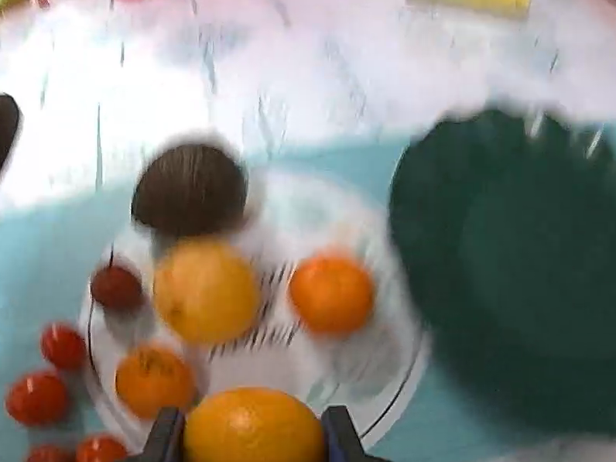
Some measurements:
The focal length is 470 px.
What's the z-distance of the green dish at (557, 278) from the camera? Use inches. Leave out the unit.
9.6
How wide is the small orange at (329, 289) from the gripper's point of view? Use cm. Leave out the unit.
4.2
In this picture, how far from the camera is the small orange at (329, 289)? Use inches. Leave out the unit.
8.9
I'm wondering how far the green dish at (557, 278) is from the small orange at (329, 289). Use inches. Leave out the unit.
5.9
